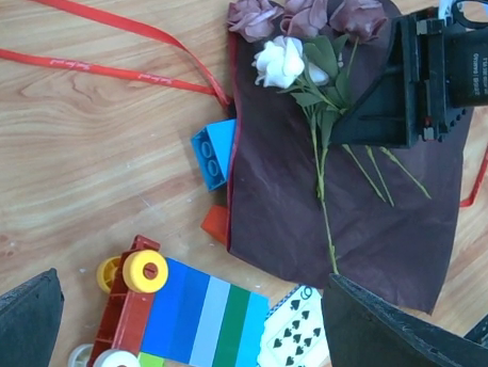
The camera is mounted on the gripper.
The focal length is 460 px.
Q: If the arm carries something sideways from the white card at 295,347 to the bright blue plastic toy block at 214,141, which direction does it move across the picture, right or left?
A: left
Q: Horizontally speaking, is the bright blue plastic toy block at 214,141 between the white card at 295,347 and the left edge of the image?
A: yes
